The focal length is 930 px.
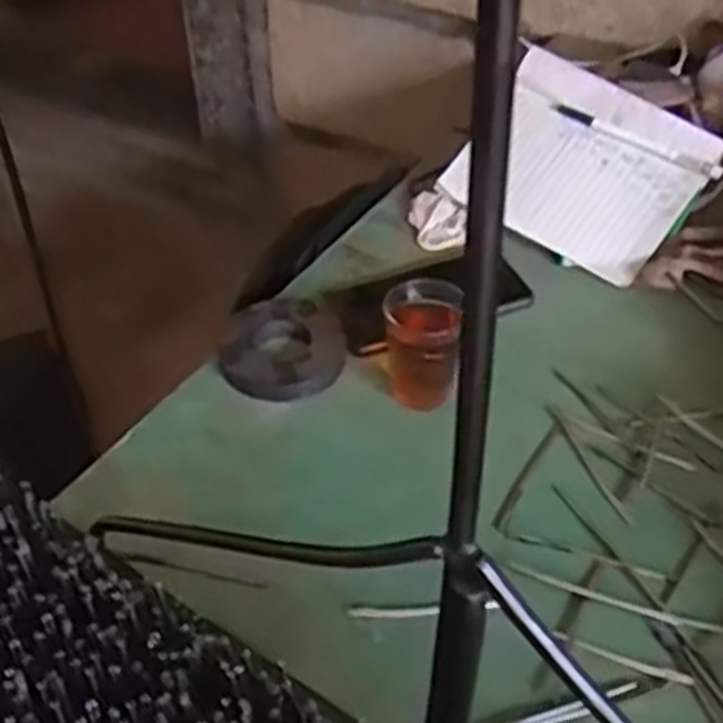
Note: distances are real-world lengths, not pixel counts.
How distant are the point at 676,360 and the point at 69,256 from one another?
1.212m

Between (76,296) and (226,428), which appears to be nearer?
(226,428)

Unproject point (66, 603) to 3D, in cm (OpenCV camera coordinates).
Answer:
(-13.3, 10.9, 41.6)

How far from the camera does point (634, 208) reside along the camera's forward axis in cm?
81.8

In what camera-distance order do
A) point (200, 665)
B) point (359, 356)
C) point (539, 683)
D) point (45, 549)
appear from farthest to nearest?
point (359, 356) > point (539, 683) > point (45, 549) > point (200, 665)

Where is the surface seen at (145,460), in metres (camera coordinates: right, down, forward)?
(-0.147, 0.067, 0.628)

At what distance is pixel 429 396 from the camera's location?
67.3 cm

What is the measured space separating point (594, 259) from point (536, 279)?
67 millimetres

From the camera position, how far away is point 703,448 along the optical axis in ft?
2.121

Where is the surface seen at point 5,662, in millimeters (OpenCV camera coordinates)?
(-151, 128, 393)

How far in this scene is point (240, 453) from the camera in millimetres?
641

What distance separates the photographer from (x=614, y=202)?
824 millimetres

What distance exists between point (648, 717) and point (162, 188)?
4.412ft

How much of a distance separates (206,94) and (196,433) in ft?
3.424

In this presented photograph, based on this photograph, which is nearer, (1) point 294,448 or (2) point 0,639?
(2) point 0,639

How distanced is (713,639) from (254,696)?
0.295m

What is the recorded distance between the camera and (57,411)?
67.09 inches

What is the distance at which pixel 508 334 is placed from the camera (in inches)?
28.45

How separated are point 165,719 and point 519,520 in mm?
290

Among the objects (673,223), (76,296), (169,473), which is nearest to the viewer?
(169,473)

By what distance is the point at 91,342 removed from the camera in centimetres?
170.5

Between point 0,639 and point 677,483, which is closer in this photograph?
point 0,639

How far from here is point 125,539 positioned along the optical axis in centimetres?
53.0
